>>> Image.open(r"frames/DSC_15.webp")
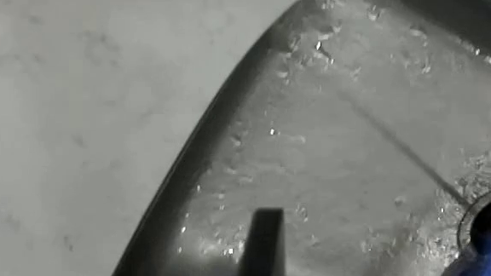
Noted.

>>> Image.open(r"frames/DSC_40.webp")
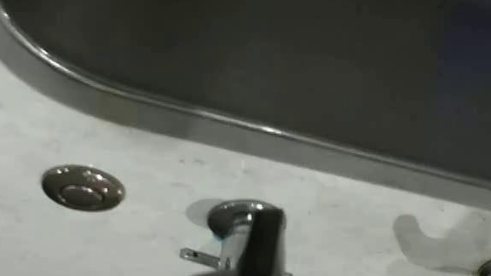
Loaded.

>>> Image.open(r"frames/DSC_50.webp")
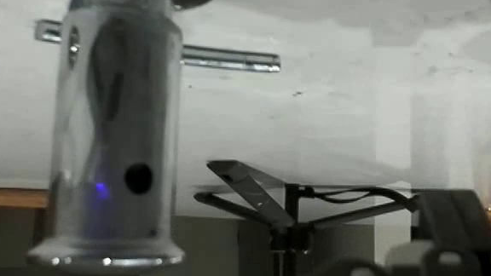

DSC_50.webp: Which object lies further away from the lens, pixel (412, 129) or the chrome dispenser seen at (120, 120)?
pixel (412, 129)
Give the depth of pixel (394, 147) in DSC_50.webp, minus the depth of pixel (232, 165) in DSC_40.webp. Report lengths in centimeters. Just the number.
8.2
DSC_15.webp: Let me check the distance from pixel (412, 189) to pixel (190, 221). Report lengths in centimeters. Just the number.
21.7
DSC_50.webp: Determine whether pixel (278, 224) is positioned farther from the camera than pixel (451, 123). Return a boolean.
true
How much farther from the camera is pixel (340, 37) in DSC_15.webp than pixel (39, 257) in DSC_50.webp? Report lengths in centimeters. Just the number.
35.7
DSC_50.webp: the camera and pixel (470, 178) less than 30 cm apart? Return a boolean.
false
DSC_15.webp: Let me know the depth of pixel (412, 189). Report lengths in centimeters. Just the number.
60.2
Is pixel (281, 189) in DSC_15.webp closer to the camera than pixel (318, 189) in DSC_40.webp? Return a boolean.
false
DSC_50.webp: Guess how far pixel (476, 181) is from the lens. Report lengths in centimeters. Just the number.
63.6
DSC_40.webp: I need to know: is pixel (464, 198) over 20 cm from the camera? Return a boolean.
true
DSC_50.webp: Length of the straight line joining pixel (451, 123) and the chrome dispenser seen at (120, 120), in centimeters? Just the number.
24.9
